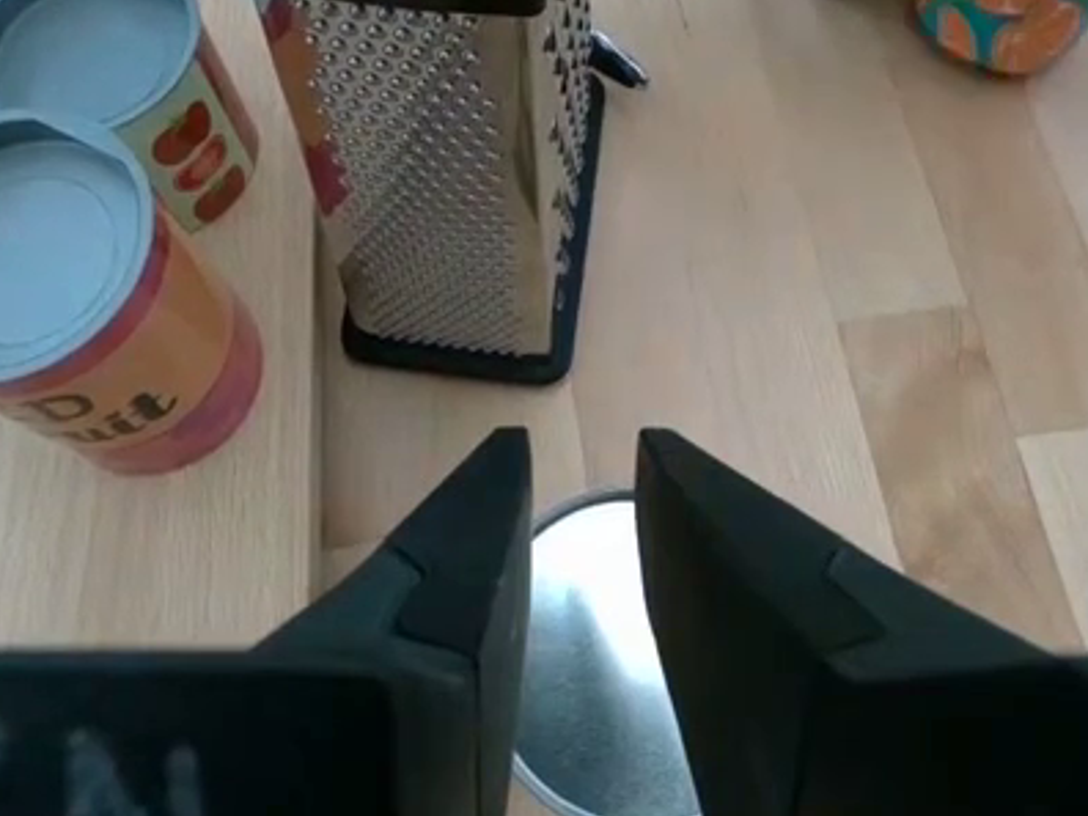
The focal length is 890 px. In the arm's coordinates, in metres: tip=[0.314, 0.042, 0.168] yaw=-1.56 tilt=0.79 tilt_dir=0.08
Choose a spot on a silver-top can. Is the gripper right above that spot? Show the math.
Silver-top can: pixel (597, 666)
Spot straight below the gripper: (584, 582)
Gap right in the image ≈ 0.002 m
Gap up in the image ≈ -0.016 m
Image right, in the arm's axes = (cos(yaw), sin(yaw)) = (cos(-1.56), sin(-1.56)) = (0.011, -1.000)
Image up, in the arm's axes = (-sin(yaw), cos(yaw)) = (1.000, 0.011)
Move = gap right × image right + gap up × image up = 0.002 × (0.011, -1.000) + (-0.016) × (1.000, 0.011) = (-0.016, -0.002) m
Target = tip + move = (0.314, 0.042) + (-0.016, -0.002) = (0.298, 0.040) m
Distance to move = √((-0.016)² + (-0.002)²) = 0.016 m
Lined up (within 0.02 m)? 0.016 < 0.02, so yes
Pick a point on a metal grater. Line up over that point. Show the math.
Metal grater: pixel (457, 144)
Spot straight below the gripper: (584, 582)
Gap right in the image ≈ -0.024 m
Gap up in the image ≈ 0.085 m
Image right, in the arm's axes = (cos(yaw), sin(yaw)) = (cos(-1.56), sin(-1.56)) = (0.011, -1.000)
Image up, in the arm's axes = (-sin(yaw), cos(yaw)) = (1.000, 0.011)
Move = gap right × image right + gap up × image up = -0.024 × (0.011, -1.000) + 0.085 × (1.000, 0.011) = (0.085, 0.025) m
Target = tip + move = (0.314, 0.042) + (0.085, 0.025) = (0.399, 0.067) m
Distance to move = √(0.085² + 0.025²) = 0.089 m
Lined up already (within 0.02 m)? 0.089 ≥ 0.02, so no
